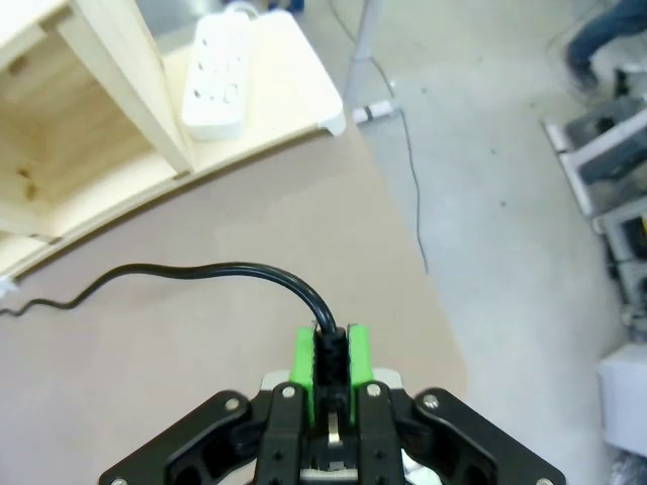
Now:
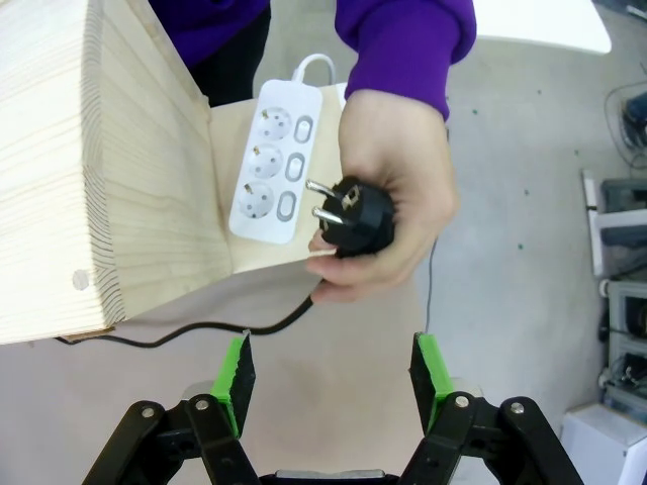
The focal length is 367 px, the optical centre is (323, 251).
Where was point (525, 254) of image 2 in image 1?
[509, 209]
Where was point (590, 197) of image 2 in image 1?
[557, 142]
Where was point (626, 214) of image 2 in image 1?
[598, 141]
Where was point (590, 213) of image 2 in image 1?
[562, 157]
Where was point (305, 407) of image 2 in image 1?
[295, 315]
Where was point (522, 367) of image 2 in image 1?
[540, 322]
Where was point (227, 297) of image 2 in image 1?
[196, 213]
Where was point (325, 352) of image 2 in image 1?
[302, 247]
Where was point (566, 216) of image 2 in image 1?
[539, 165]
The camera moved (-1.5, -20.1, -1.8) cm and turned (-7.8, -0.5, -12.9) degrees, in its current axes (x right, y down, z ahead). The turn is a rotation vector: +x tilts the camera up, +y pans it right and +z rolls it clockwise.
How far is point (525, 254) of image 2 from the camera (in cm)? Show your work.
Same point in image 1: (509, 209)
Lens distortion: too large to triangulate
Depth by eye ≈ 143.7 cm
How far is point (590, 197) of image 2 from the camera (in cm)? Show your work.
Same point in image 1: (557, 142)
Lens distortion: too large to triangulate
Depth by eye ≈ 144.1 cm
